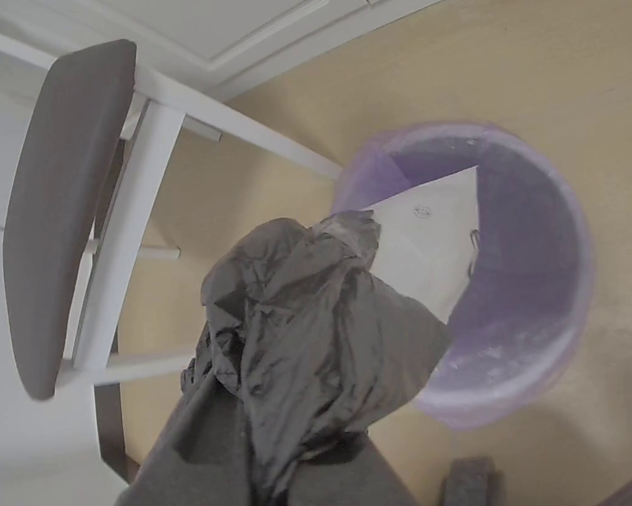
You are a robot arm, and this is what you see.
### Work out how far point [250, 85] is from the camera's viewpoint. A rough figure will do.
about 27in

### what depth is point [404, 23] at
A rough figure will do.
about 20in

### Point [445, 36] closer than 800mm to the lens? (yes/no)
yes

